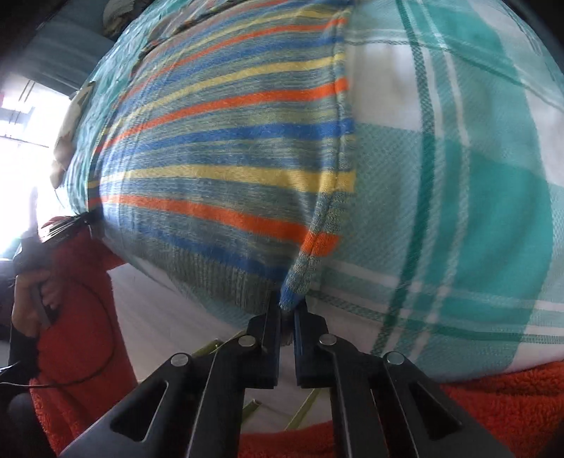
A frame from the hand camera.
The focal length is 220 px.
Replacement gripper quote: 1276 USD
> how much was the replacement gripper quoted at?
The replacement gripper was quoted at 1276 USD.
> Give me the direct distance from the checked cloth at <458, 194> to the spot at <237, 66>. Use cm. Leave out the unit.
17.2
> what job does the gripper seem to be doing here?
It seems to be handling or arranging a striped knitted item on top of a cloth.
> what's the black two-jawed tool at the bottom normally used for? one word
Gripping
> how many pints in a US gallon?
8 US pints
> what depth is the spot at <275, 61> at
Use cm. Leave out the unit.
11.1
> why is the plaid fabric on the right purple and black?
It's not purple and black, it's teal green and white.
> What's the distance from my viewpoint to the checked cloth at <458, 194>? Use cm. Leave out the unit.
8.7
